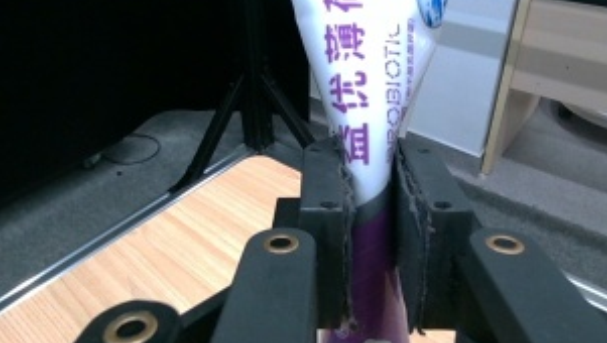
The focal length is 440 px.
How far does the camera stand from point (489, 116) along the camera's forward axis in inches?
51.89

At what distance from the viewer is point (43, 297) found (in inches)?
15.34

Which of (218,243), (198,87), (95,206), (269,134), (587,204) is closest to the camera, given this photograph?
(218,243)

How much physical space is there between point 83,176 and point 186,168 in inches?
14.01

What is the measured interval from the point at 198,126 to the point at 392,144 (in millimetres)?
1793

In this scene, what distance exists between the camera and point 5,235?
4.504 ft

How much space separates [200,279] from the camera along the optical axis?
396 mm

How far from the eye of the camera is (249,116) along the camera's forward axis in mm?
1534

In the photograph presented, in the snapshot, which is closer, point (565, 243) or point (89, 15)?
point (565, 243)

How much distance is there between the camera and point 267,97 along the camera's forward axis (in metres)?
1.51

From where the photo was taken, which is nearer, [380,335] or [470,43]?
[380,335]

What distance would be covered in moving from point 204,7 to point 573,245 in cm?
144.0

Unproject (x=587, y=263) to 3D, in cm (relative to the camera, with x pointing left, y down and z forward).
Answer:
(-75.8, 24.5, 113.5)

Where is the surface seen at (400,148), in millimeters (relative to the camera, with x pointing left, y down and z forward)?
(-22, -5, 97)

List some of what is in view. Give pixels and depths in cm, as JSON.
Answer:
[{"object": "toothpaste tube", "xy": [370, 27], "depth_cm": 8.2}]

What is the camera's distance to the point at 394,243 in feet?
0.32

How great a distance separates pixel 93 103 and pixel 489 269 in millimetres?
1575

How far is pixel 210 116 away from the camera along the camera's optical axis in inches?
74.17
